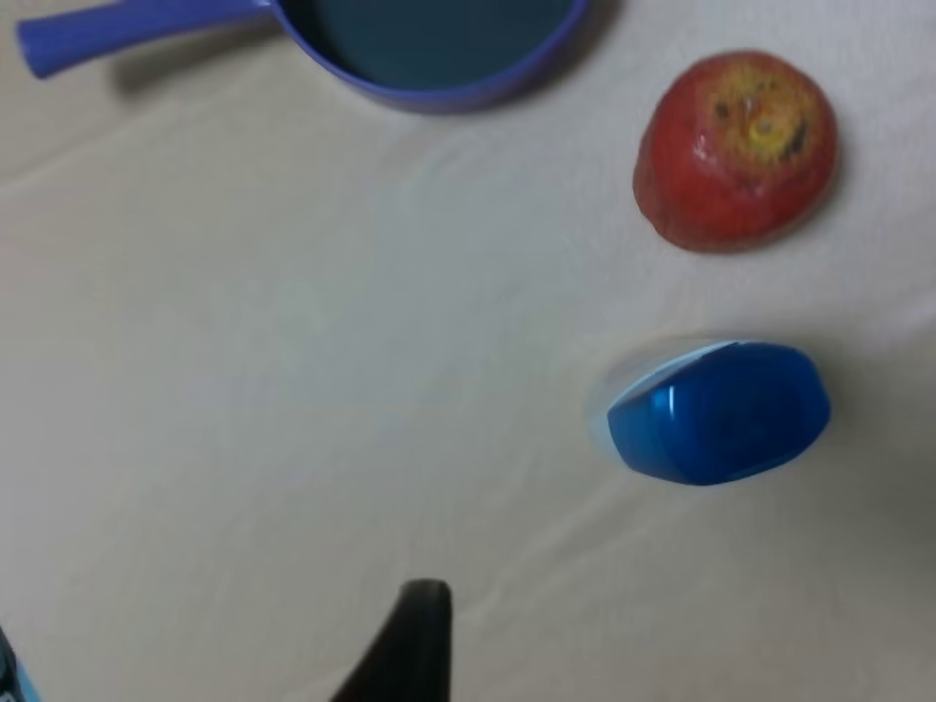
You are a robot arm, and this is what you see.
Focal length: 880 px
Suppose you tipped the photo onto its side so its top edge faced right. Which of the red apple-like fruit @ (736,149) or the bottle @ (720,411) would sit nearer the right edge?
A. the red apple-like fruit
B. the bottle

A. the red apple-like fruit

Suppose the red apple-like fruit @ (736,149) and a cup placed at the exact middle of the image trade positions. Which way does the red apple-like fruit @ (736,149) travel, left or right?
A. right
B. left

B. left

